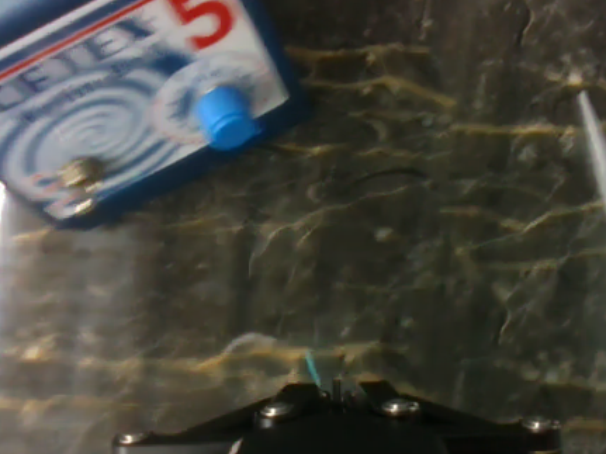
* **proximity winner point 121,363 vs point 265,63:** Point 265,63.
* **lens-to-point 196,380 distance:** 326 millimetres.
* **distance camera to point 387,274:** 320 millimetres.
* **point 311,182 camera distance:** 320 millimetres.
* **measured depth of point 381,113:** 317 millimetres.
